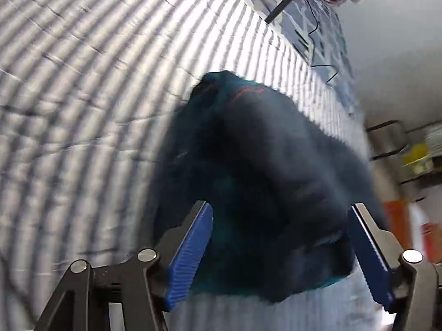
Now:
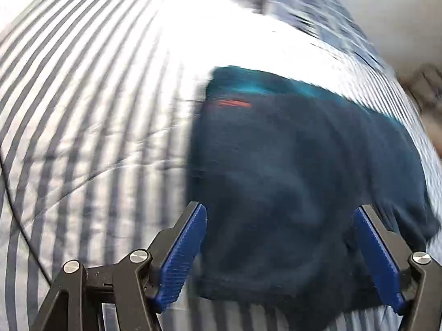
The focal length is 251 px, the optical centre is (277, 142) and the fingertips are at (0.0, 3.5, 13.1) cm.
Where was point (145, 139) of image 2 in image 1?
[125, 123]
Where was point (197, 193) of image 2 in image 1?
[170, 188]
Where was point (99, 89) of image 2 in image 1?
[98, 52]
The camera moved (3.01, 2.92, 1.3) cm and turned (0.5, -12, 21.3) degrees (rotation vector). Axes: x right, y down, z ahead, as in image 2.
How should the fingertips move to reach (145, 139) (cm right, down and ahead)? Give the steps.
Match in image 1: (125, 123)
Lens distortion: too large to triangulate
Estimated depth ≈ 20.1 cm
Right of the camera ≈ -11.8 cm
Down from the camera ≈ -0.2 cm
Offset = (right, down, depth) − fingertips = (-11.8, -0.2, 20.1) − (0.0, 3.5, 13.1) = (-11.8, -3.7, 7.0) cm
Is that point where the fingertips would close? no
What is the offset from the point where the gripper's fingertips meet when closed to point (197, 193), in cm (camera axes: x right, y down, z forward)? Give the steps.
Match in image 1: (170, 188)
Lens distortion: too large to triangulate
Estimated depth ≈ 17.8 cm
Right of the camera ≈ -6.0 cm
Down from the camera ≈ 3.8 cm
Offset = (right, down, depth) − fingertips = (-6.0, 3.8, 17.8) − (0.0, 3.5, 13.1) = (-6.0, 0.3, 4.7) cm
Is that point where the fingertips would close? no
